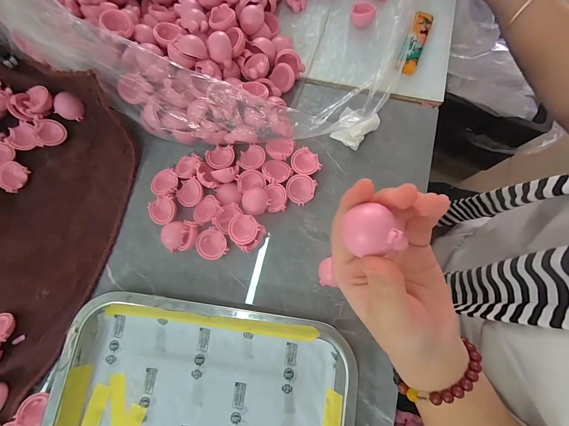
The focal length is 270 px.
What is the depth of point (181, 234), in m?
0.265
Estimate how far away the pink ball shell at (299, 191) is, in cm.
28.4
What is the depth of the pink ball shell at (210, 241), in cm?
27.4
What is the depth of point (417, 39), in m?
0.311
